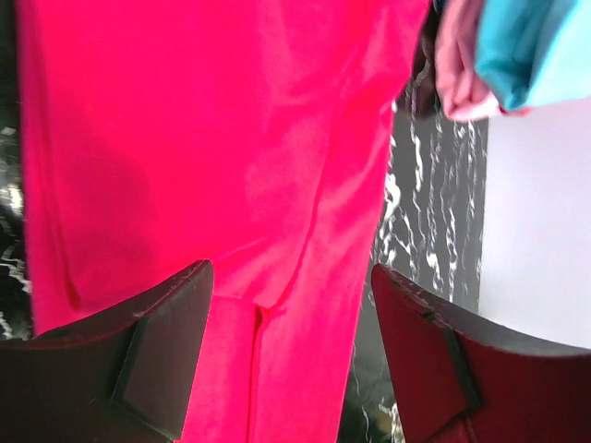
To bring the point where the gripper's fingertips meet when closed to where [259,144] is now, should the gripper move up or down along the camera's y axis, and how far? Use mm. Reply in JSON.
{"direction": "up", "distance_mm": 63}

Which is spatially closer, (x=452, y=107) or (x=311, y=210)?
(x=311, y=210)

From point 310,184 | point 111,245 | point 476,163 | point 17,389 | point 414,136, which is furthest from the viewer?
point 476,163

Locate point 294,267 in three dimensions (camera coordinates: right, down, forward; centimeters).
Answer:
(-0.2, 2.8, 23.5)

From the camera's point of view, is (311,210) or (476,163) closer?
(311,210)

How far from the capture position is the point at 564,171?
48.9 centimetres

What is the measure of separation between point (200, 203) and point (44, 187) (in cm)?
6.5

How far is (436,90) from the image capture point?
0.35 meters

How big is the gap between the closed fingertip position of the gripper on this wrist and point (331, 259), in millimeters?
115

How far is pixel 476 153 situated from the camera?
45.7 centimetres

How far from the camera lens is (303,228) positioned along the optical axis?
23.2 cm

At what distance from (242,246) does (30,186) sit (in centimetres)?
10.0

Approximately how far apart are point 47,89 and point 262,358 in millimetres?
179

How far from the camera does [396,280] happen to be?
0.395 feet

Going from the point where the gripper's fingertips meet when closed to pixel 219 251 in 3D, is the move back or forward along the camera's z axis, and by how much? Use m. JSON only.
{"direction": "forward", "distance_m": 0.039}

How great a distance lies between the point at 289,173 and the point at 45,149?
124mm

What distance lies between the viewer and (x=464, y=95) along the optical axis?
0.33 meters

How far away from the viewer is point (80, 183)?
0.14 m

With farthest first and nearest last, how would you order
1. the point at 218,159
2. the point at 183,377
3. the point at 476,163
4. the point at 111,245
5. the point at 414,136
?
1. the point at 476,163
2. the point at 414,136
3. the point at 218,159
4. the point at 111,245
5. the point at 183,377

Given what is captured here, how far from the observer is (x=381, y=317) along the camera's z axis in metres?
0.14

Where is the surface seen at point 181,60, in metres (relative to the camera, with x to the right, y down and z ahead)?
(-0.051, -0.072, 0.157)

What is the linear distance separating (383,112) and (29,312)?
243mm

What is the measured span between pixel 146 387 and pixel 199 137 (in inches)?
4.64

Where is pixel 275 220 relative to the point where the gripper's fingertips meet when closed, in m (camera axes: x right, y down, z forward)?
(-0.011, -0.022, 0.063)

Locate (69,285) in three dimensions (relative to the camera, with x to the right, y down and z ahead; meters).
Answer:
(-0.088, 0.024, 0.139)

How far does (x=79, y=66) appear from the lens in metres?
0.13
